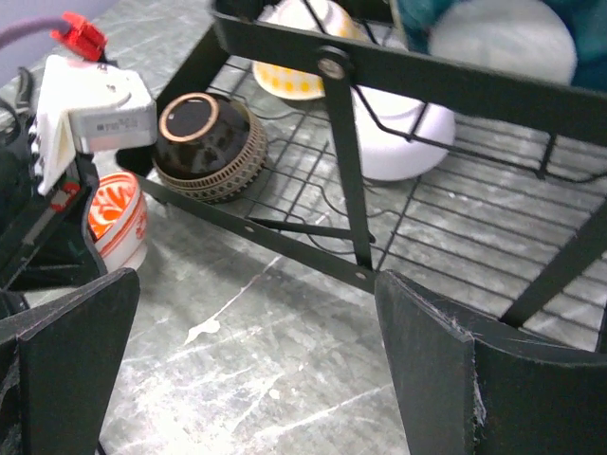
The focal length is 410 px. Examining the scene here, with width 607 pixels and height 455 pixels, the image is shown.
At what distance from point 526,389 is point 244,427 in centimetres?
29.2

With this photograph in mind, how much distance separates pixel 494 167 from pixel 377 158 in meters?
0.121

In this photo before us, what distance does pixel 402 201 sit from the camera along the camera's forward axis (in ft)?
1.240

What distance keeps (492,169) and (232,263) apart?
0.816ft

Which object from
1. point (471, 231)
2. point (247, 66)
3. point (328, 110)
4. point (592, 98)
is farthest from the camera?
point (247, 66)

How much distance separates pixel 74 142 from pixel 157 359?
21.5 cm

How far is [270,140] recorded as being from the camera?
0.434 meters

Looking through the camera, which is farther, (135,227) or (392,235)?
(392,235)

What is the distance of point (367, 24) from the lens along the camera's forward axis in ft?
1.447

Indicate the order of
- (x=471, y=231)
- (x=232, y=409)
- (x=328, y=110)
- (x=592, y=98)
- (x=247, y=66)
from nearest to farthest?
(x=592, y=98) → (x=328, y=110) → (x=232, y=409) → (x=471, y=231) → (x=247, y=66)

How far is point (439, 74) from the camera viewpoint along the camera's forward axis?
0.122 meters

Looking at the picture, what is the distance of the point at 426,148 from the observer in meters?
0.340

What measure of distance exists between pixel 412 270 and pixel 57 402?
0.297 meters

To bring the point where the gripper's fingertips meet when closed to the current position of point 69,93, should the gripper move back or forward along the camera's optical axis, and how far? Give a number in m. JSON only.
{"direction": "forward", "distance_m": 0.044}

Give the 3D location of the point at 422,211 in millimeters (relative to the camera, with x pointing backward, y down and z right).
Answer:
(-371, -14, 104)

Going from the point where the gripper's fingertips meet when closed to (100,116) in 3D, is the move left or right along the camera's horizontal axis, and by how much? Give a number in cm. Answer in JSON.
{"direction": "left", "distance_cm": 8.4}

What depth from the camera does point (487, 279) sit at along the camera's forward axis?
33.6cm

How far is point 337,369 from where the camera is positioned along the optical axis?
32.3cm

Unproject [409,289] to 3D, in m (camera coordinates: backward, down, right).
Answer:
(-0.118, 0.017, 0.029)

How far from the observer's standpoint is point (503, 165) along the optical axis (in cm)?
37.9

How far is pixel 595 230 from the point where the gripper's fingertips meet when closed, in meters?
0.119

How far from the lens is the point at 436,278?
0.343 m

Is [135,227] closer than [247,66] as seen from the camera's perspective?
Yes

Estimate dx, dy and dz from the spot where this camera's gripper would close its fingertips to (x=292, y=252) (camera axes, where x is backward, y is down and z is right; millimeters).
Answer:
(-183, 2, 8)

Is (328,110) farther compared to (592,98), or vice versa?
(328,110)

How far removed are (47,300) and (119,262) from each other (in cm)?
13.7

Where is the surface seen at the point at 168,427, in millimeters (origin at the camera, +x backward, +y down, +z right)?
(-321, 160, -109)
